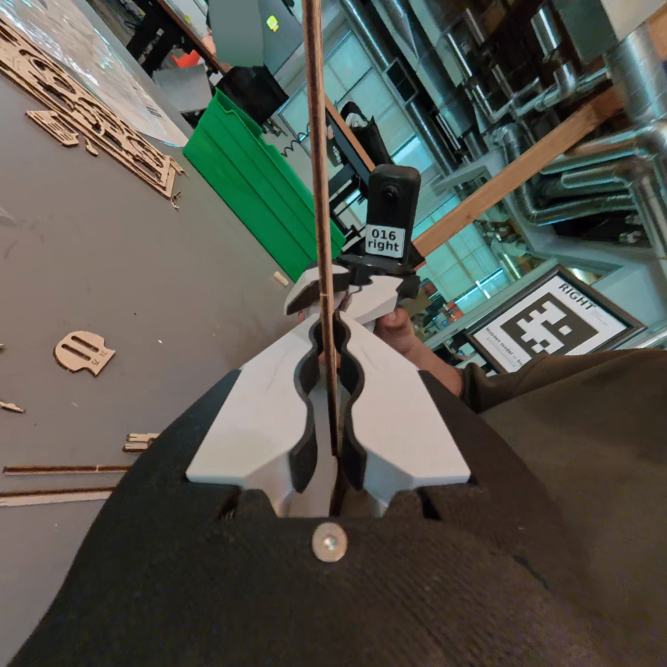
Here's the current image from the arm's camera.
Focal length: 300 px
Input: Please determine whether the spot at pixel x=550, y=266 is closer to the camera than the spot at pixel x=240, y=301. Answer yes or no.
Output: No.
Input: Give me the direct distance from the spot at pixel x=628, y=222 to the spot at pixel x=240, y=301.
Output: Approximately 3.76 m.
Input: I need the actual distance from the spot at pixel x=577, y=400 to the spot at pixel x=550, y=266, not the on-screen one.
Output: Approximately 4.07 m.
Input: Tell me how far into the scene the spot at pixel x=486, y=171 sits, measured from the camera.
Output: Approximately 3.90 m.
